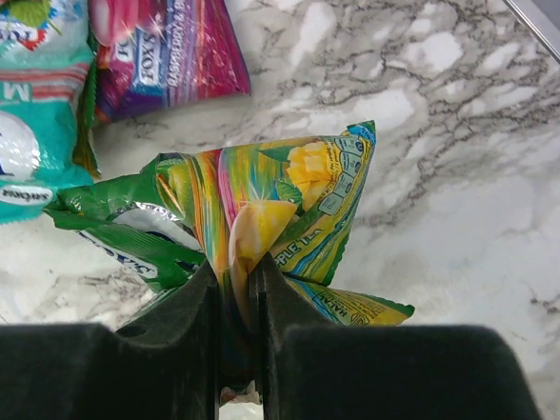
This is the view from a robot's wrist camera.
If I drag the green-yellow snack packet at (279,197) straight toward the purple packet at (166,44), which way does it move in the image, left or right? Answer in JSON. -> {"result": "left"}
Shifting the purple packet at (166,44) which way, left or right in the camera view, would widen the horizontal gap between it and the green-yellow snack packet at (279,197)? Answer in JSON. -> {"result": "left"}
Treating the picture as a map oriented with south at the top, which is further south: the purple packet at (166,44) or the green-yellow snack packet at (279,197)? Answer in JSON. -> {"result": "the purple packet"}
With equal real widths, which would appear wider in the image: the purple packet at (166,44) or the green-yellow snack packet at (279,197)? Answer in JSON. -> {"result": "the green-yellow snack packet"}
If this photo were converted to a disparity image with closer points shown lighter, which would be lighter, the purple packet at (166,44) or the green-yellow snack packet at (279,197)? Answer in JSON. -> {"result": "the green-yellow snack packet"}
